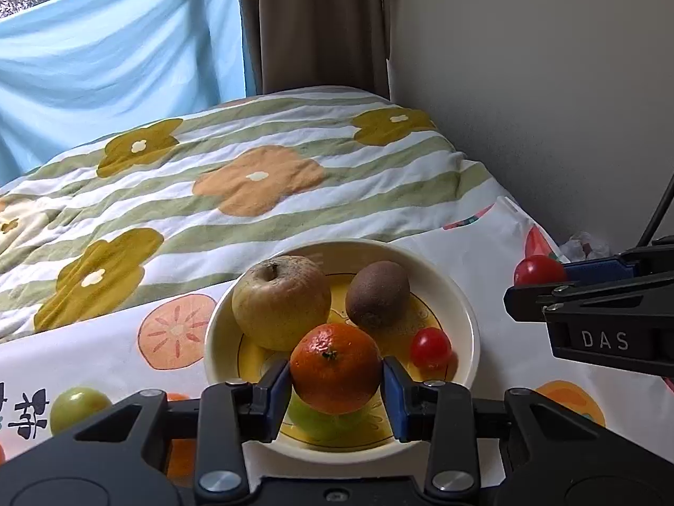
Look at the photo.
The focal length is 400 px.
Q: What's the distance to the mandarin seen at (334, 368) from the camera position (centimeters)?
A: 13.3cm or so.
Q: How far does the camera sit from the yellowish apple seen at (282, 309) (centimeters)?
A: Maybe 26.2cm.
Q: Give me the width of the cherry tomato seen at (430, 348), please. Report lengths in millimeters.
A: Close to 30mm.
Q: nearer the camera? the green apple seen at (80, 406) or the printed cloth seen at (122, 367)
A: Closer: the green apple
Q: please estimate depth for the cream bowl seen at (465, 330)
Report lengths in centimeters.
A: The depth is 27.7cm.
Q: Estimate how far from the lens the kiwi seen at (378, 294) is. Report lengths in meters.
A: Depth: 0.292m.
